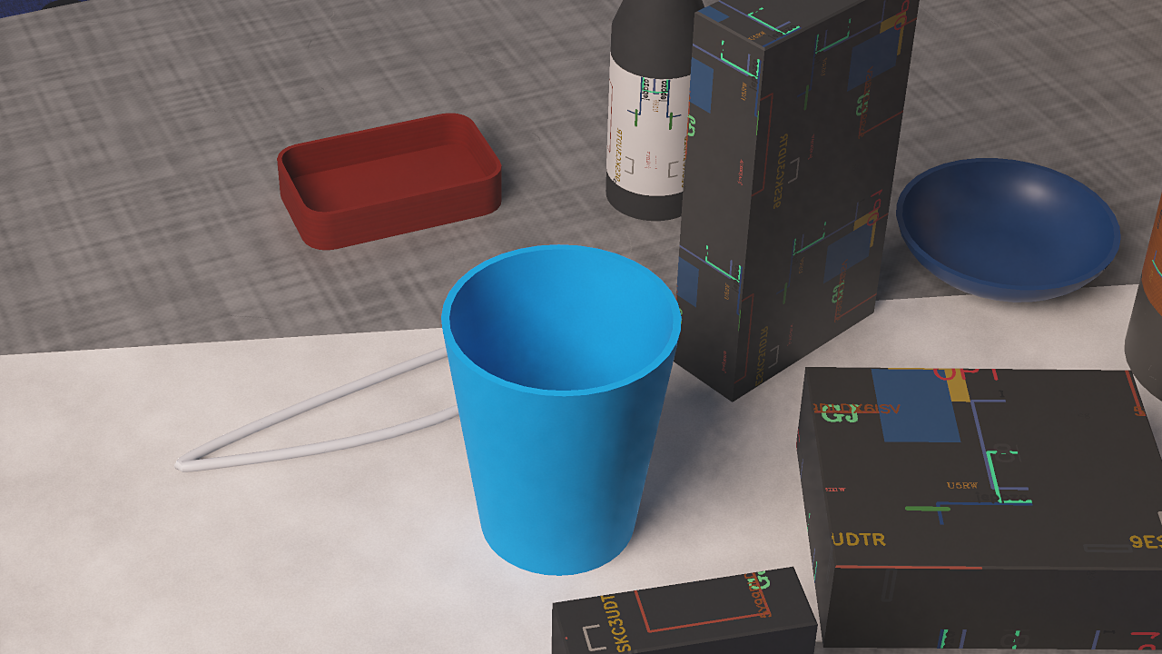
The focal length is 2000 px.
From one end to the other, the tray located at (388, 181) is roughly eleven centimetres.
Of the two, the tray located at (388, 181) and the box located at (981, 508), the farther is the tray.
